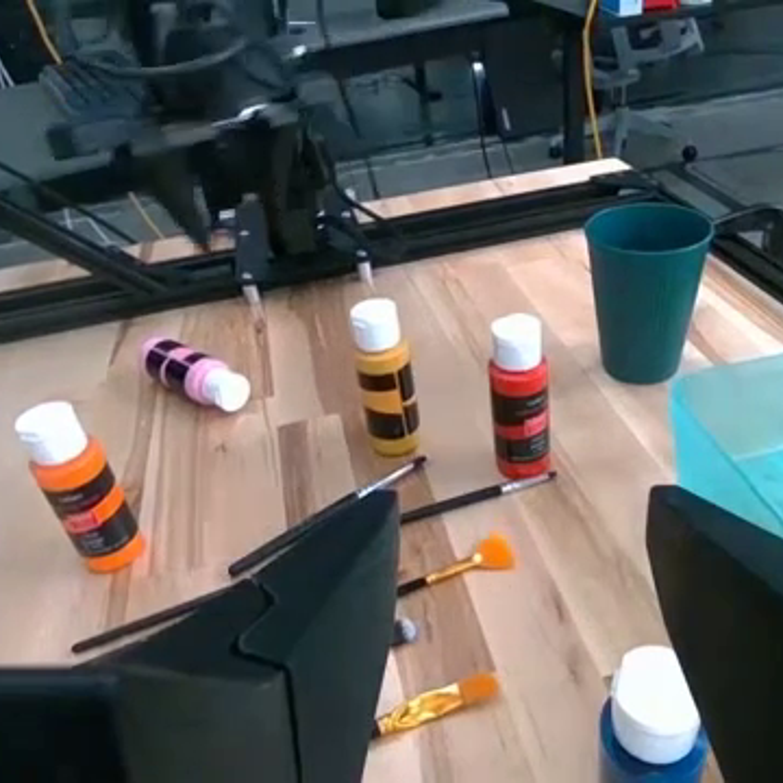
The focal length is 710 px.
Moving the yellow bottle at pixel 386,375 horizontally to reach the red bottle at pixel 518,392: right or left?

right

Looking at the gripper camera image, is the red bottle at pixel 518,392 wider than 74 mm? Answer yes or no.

no

